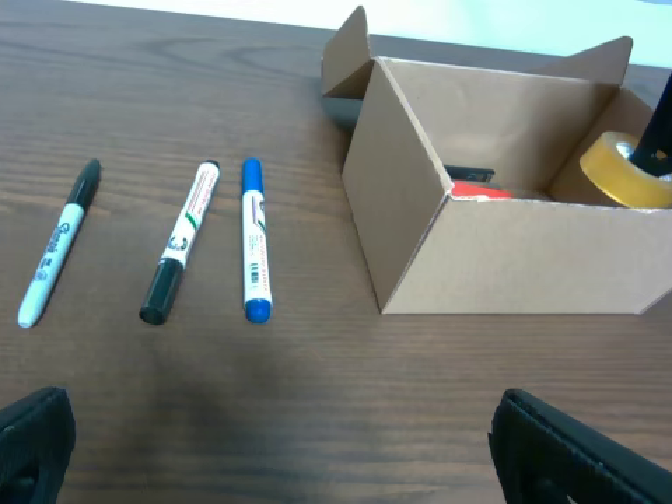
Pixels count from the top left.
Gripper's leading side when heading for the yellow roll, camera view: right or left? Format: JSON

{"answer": "right"}

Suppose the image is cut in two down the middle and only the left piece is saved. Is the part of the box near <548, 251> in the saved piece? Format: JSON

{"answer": "no"}

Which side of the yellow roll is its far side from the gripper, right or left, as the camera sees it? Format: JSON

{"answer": "right"}

